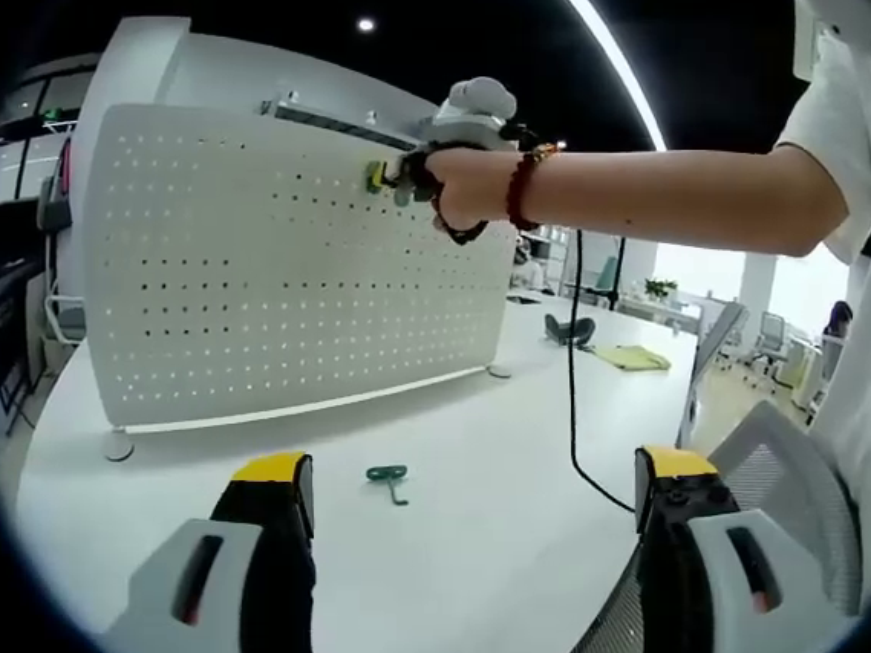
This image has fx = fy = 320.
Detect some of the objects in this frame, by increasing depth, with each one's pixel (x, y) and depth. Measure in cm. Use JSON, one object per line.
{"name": "green hook", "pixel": [391, 473], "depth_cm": 30.1}
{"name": "yellow cloth", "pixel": [623, 357], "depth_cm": 90.3}
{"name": "green potted plant", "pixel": [655, 289], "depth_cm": 358.5}
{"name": "white office chair", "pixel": [724, 358], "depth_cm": 375.2}

